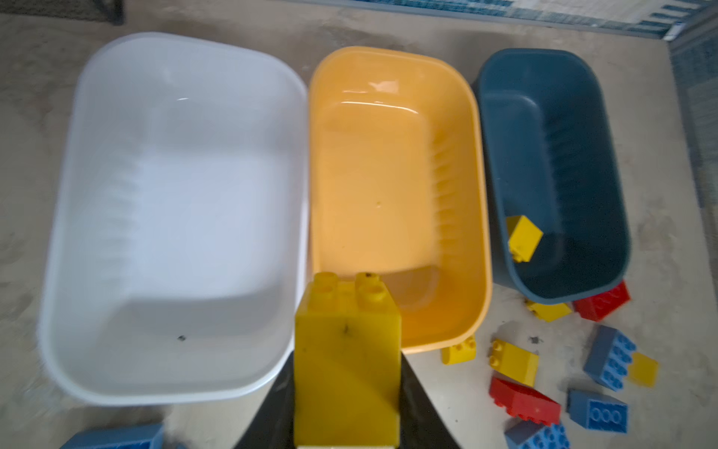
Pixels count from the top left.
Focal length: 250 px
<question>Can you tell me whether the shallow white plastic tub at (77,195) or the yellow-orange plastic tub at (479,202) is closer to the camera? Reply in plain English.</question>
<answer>That's the shallow white plastic tub.</answer>
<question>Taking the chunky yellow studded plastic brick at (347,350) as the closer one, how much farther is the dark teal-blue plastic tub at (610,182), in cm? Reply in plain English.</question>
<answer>The dark teal-blue plastic tub at (610,182) is farther by 20.4 centimeters.</answer>
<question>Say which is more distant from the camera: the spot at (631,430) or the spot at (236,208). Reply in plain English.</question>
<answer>The spot at (631,430) is the more distant one.</answer>
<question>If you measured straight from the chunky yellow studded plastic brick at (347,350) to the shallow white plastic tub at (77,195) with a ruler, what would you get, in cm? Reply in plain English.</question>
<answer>That's roughly 21.5 centimeters.</answer>
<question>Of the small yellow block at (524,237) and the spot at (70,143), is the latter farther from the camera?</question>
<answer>no</answer>
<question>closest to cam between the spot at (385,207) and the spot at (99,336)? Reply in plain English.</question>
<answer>Should be the spot at (99,336).</answer>
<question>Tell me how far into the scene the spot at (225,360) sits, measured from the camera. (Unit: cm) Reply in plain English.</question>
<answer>I'd estimate 20.7 centimeters.</answer>
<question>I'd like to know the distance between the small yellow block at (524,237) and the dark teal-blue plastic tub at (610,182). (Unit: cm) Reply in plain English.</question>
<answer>Around 11.0 centimeters.</answer>
